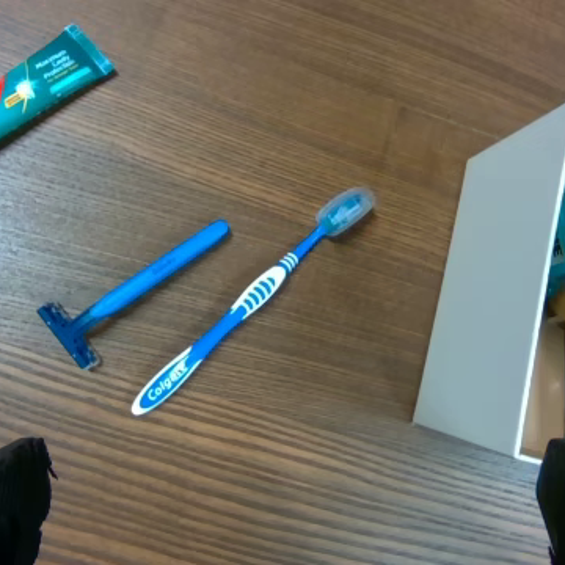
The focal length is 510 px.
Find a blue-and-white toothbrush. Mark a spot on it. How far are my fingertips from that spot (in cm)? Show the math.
Where the fingertips would meet: at (292, 464), depth ≈ 9.5 cm
Blue-and-white toothbrush: at (350, 204), depth ≈ 30.9 cm
Forward = object depth - fingertip depth = 30.9 - 9.5 = 21.4 cm
Right of the fingertips ≈ 3.3 cm
Down from the fingertips ≈ -8.2 cm
Distance = sqrt(forward^2 + right^2 + down^2) = sqrt(21.4^2 + 3.3^2 + (-8.2)^2) = 23.2 cm
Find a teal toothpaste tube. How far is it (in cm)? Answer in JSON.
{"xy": [68, 65], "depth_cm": 28.7}
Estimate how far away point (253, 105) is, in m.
0.32
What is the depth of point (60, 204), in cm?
28.6
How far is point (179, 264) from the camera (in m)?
0.29
